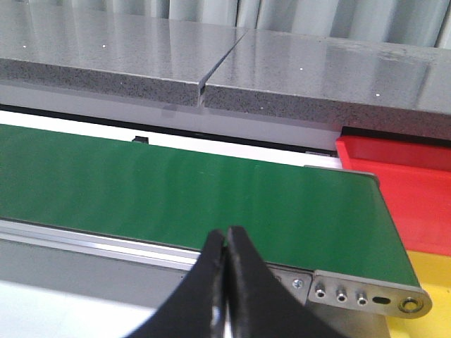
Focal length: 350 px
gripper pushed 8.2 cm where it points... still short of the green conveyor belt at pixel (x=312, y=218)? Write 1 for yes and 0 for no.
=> 1
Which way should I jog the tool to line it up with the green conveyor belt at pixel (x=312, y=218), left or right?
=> right
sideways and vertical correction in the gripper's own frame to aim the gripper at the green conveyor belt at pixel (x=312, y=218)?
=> right 7.2 cm; down 8.0 cm
